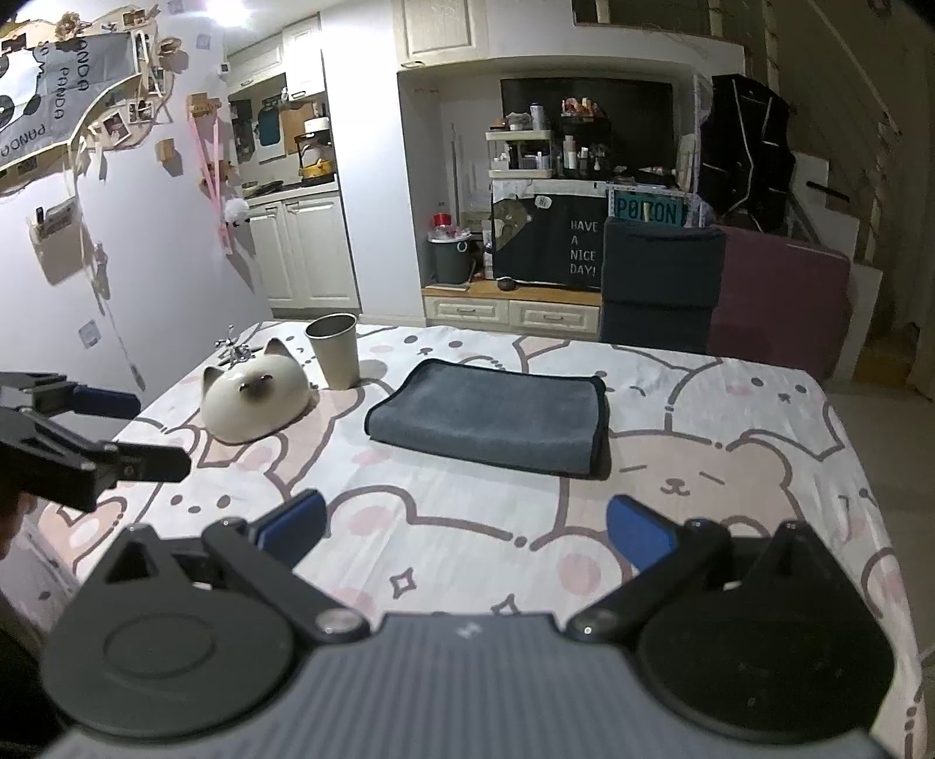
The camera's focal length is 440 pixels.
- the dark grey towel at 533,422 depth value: 55.5 cm
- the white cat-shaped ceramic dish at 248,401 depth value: 55.7 cm
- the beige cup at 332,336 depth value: 61.3 cm
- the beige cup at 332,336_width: 6.6 cm
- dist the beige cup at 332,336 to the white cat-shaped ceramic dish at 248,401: 15.7 cm
